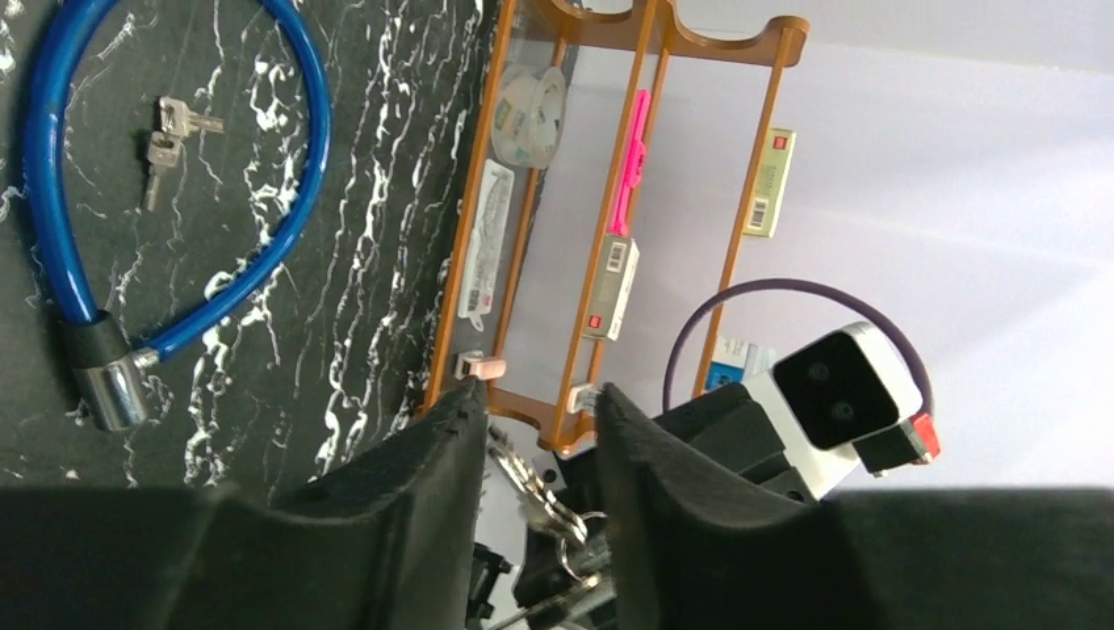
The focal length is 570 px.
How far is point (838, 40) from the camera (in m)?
0.792
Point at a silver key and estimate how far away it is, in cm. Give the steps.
Position in the image: (179, 121)
Edges: (159, 112), (222, 133)
Size in pixels = √((222 - 159)² + (133 - 112)²) = 66 px
Physical size ≈ 3.4 cm
Distance from the camera = focal length × physical size / size in pixels = 570 × 3.4 / 66 = 29.4 cm
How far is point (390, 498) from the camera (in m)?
0.072
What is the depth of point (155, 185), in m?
0.294
